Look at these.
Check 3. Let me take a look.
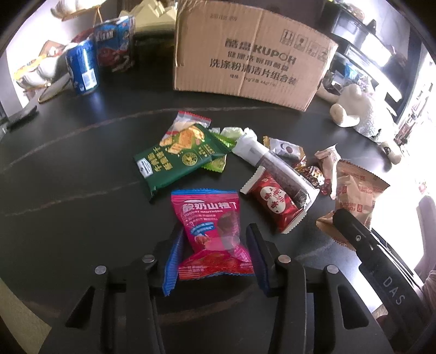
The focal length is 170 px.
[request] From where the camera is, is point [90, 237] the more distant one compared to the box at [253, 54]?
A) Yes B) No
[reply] B
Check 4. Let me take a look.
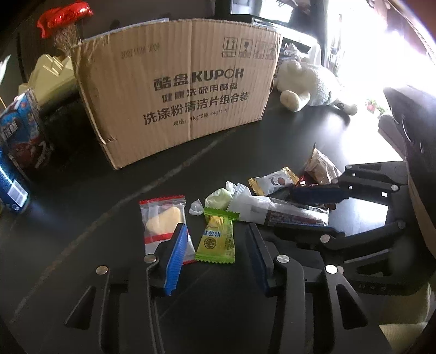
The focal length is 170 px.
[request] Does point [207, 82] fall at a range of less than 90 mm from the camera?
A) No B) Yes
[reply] A
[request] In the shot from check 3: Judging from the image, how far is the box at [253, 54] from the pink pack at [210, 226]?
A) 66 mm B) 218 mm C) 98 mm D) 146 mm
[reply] B
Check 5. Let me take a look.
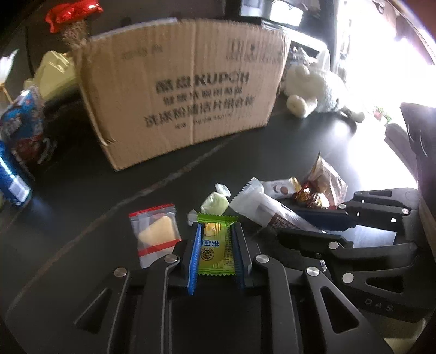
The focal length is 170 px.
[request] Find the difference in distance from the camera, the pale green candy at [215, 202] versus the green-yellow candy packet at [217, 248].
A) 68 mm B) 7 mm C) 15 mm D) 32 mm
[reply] D
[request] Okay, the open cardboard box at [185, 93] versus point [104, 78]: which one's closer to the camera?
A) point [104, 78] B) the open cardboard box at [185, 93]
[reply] A
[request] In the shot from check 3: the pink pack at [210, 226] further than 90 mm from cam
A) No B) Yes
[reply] B
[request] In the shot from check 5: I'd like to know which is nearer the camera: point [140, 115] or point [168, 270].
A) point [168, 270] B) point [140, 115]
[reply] A
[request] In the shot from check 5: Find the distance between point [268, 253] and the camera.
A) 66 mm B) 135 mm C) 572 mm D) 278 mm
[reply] B
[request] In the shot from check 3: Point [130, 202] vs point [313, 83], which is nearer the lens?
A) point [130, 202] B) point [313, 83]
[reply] A
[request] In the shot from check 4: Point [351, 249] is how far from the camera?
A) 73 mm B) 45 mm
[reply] A
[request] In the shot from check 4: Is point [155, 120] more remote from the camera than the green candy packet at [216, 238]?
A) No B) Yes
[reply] B
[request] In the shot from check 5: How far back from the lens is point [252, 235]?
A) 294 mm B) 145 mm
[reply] B
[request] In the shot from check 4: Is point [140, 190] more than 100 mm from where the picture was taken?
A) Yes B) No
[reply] A
